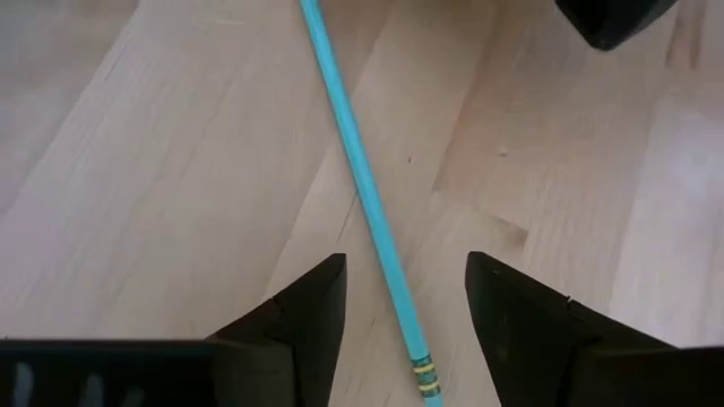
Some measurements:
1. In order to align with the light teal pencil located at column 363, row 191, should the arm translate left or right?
My answer: left.
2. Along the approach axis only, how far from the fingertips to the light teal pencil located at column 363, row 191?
42mm more.
